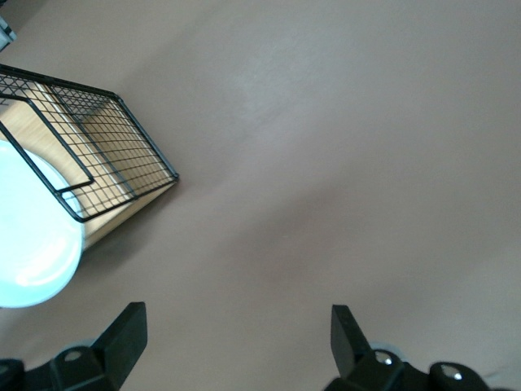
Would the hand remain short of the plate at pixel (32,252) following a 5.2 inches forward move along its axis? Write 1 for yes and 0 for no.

1

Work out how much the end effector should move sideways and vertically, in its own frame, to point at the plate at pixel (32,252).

Go 9.6 inches to the left and 0.9 inches down.

